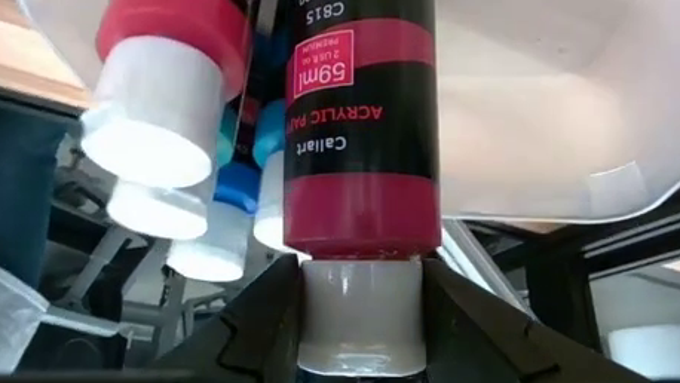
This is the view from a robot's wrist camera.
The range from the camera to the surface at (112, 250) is 1237 mm.
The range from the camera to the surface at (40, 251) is 796 mm.
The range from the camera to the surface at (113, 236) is 1247 mm.
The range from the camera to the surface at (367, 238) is 91 mm.
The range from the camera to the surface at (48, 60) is 223 mm.
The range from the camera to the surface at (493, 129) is 256 mm.
